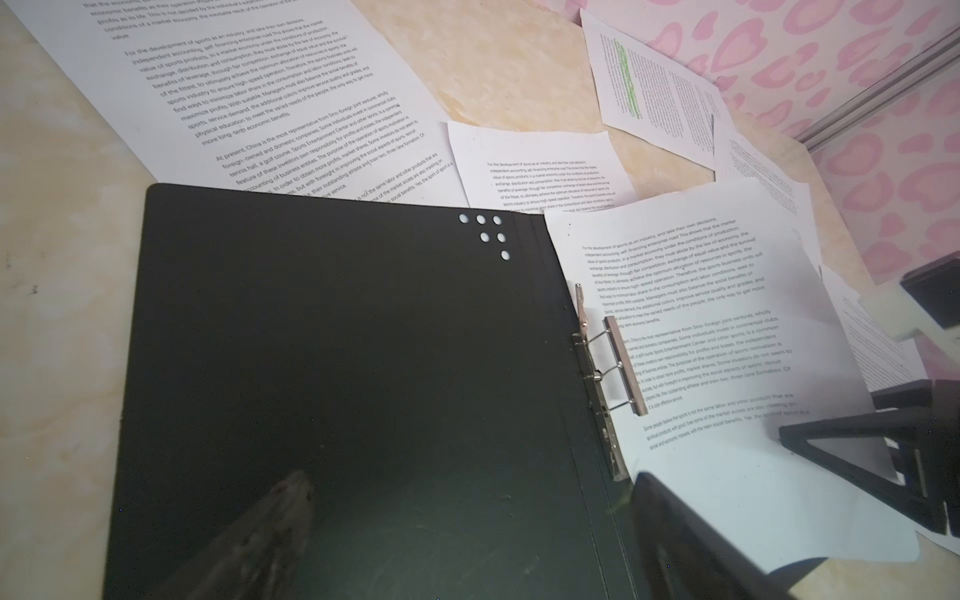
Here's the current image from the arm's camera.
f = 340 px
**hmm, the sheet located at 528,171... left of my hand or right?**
right

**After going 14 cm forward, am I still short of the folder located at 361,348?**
No.

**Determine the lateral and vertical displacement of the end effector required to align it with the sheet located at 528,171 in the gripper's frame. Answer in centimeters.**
The alignment correction needed for the sheet located at 528,171 in the gripper's own frame is 6.0 cm to the right and 4.7 cm up.

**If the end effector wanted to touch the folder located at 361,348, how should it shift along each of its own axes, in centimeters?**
It's 6.0 cm to the left, 2.5 cm down and 10.3 cm forward.

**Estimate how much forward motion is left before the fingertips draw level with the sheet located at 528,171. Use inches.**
The sheet located at 528,171 is 10.5 in ahead.

